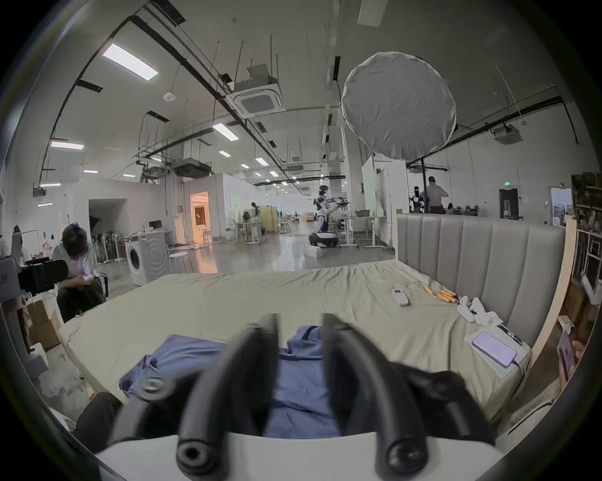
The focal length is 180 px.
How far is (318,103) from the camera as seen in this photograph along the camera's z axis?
5.306 meters

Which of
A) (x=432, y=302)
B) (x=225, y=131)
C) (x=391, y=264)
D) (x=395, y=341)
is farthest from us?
(x=225, y=131)

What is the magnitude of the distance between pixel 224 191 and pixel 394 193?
21.038ft

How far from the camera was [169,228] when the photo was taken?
21.165 feet

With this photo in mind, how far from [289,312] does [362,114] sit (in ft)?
4.504

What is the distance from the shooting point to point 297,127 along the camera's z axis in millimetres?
6902

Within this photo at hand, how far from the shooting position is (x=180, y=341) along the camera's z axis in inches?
18.39

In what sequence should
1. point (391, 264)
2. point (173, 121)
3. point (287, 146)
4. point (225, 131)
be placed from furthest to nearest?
point (287, 146) → point (173, 121) → point (225, 131) → point (391, 264)

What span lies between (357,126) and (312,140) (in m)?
7.440

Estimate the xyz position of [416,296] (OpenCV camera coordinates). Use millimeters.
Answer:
(518, 252, 665)

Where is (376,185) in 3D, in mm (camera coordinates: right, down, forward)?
(1772, -1294, 3812)

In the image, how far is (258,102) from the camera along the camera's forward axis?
2.822 metres

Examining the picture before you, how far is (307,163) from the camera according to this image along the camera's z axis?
7630 millimetres

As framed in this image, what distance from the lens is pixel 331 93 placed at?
12.894 feet

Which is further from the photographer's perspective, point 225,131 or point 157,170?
point 157,170

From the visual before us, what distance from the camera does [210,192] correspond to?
22.768 ft

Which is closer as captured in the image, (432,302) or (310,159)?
(432,302)

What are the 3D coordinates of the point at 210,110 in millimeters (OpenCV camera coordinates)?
(-3251, -4667, 4717)

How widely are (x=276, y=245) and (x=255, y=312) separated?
182.84 inches

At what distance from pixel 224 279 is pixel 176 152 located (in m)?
8.034

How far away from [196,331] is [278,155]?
8639 mm

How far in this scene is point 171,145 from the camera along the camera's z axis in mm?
4409

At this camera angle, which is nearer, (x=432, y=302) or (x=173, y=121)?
(x=432, y=302)
